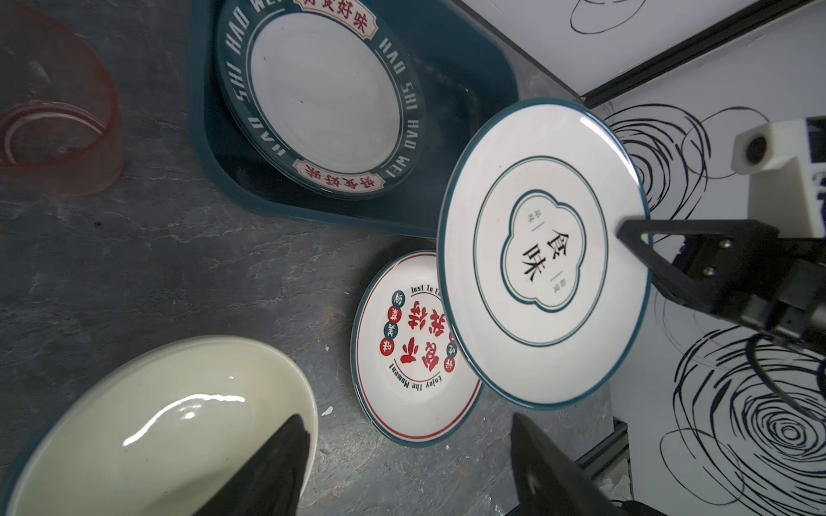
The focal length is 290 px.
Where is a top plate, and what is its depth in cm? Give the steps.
Pixel: (319, 81)
Edge pixels: (226, 99), (423, 99)
Span in pixels = 423 - 226 = 197 px
Physical span ≈ 19.7 cm
Distance = focal length · physical span / span in pixels = 290 · 19.7 / 197 = 29.0 cm
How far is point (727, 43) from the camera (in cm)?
55.0
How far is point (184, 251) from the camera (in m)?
0.221
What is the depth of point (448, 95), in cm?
39.9
